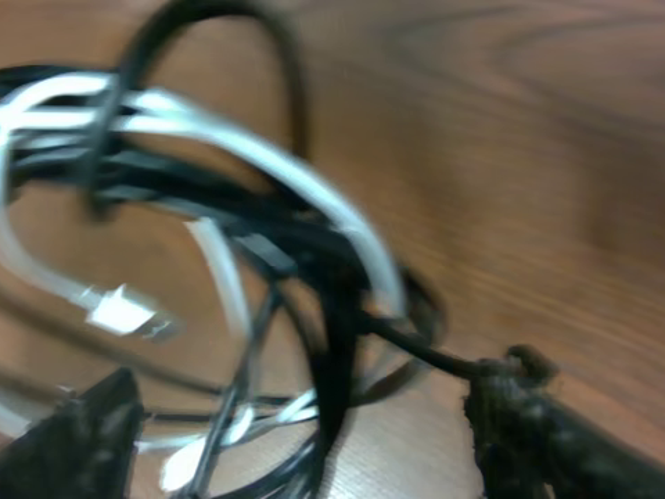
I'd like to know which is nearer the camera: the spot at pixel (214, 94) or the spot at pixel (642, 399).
spot at pixel (642, 399)

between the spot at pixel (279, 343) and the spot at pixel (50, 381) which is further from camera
spot at pixel (50, 381)

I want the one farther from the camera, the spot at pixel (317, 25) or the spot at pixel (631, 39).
spot at pixel (317, 25)

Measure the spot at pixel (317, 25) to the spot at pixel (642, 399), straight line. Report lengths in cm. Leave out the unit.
37.0

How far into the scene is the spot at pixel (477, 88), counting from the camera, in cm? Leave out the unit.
33.6

